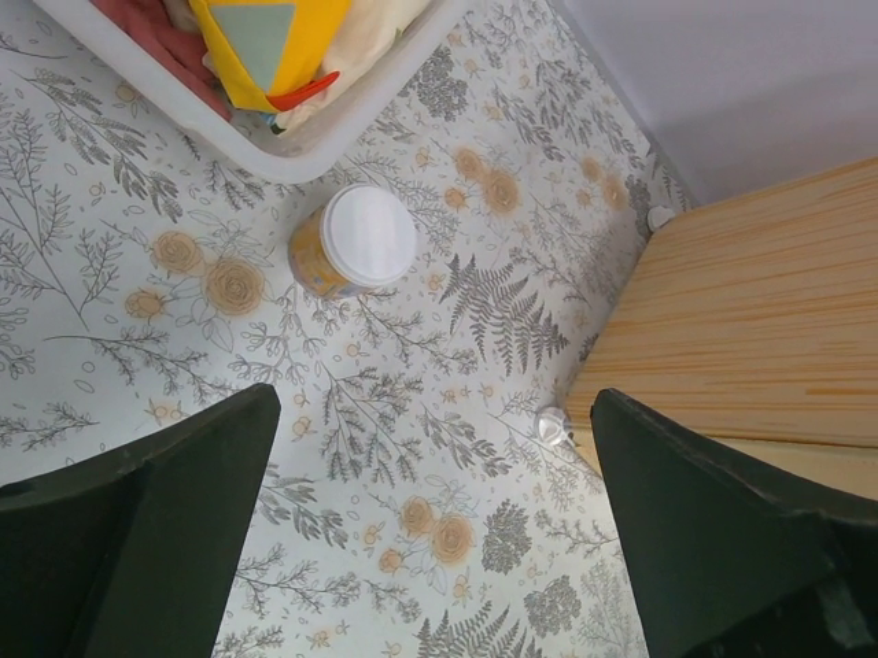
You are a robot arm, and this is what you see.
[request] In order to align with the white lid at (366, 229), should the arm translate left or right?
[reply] Left
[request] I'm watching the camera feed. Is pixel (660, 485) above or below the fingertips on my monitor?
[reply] Below
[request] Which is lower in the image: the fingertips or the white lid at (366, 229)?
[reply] The fingertips
